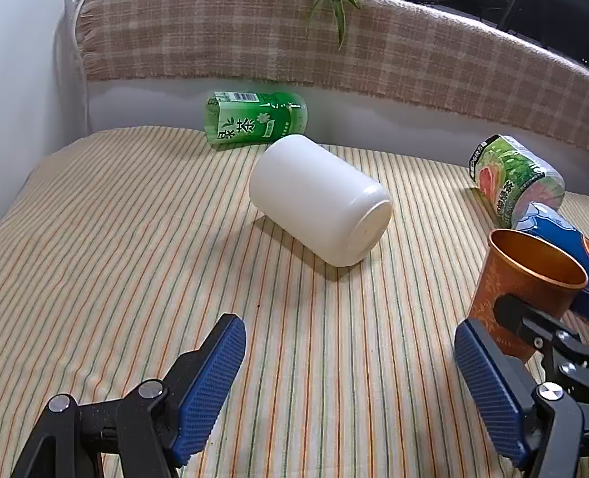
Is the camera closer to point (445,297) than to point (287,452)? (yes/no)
No
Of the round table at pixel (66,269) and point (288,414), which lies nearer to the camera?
point (288,414)
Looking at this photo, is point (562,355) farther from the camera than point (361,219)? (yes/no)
No
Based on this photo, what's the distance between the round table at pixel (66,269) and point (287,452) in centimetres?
21.6
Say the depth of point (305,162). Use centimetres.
24.8
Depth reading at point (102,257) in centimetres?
24.9
